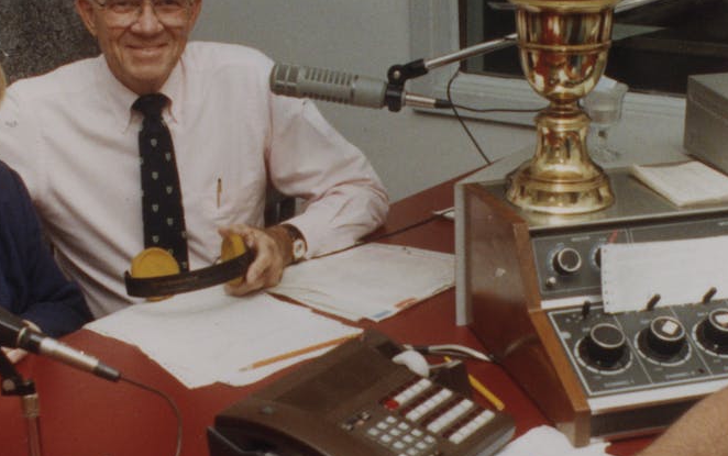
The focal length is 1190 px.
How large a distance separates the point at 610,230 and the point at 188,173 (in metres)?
1.08

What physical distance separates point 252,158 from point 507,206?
93 cm

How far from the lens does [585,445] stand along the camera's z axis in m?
1.38

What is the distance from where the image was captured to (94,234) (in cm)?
232

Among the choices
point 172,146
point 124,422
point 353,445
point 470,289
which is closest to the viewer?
point 353,445

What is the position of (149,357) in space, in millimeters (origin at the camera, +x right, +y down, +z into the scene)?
(-300, 181, 1648)

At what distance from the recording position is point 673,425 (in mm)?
1321

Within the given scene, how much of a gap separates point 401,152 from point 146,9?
1007 mm

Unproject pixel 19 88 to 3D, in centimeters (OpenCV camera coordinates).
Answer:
(-68, -28, 235)

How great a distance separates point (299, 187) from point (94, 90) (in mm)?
454

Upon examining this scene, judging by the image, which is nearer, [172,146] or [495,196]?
[495,196]

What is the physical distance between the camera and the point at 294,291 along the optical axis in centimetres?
190

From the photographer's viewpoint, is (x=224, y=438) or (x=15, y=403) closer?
(x=224, y=438)

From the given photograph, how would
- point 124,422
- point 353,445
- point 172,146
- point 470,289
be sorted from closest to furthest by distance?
point 353,445
point 124,422
point 470,289
point 172,146

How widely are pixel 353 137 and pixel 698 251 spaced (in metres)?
1.71

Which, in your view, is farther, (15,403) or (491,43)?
(491,43)

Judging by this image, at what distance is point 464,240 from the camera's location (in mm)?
1734

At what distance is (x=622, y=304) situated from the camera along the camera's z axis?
1.51 meters

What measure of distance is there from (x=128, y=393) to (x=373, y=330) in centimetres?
34

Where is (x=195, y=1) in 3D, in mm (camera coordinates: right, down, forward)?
(-330, -442, 2327)

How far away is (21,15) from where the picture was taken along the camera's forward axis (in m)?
2.99

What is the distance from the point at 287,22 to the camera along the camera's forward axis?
10.3ft

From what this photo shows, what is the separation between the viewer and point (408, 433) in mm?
1282
